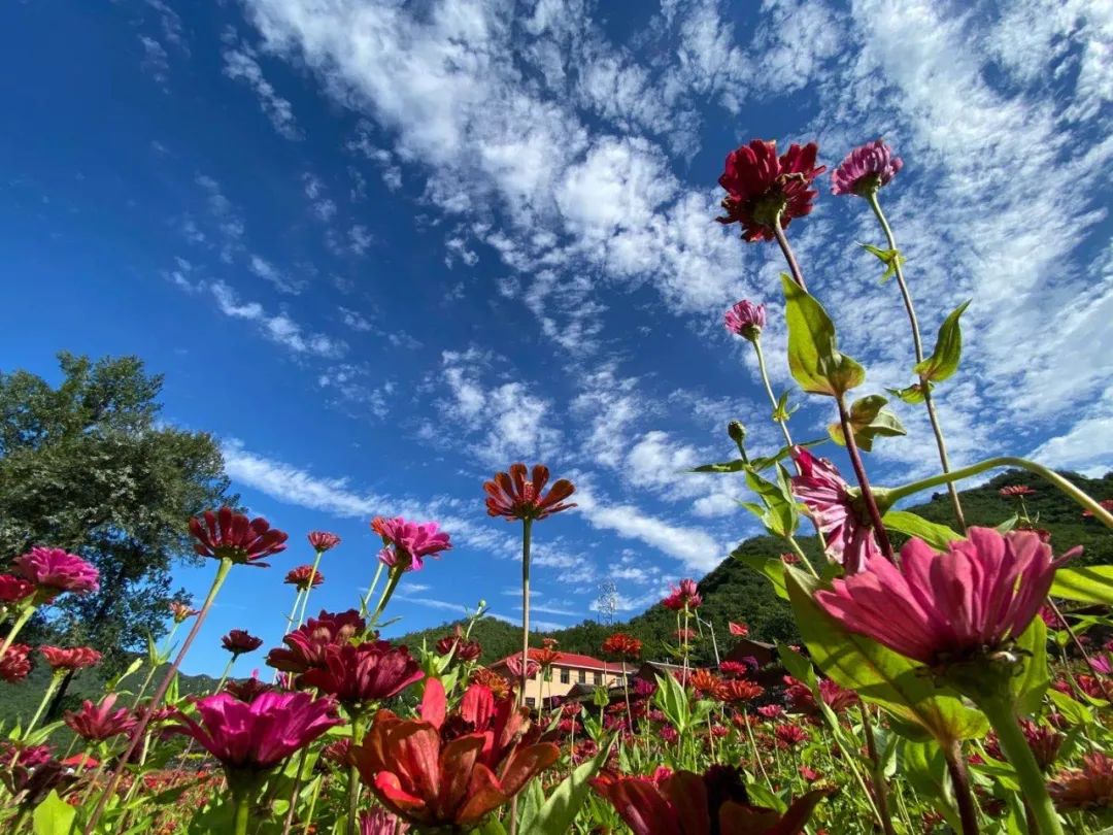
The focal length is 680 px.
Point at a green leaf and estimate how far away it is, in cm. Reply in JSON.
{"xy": [878, 670], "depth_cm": 23.7}
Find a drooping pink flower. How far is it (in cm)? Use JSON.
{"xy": [947, 595], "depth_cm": 22.9}
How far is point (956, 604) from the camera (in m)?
0.229
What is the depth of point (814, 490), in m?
0.262
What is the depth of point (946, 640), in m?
0.230
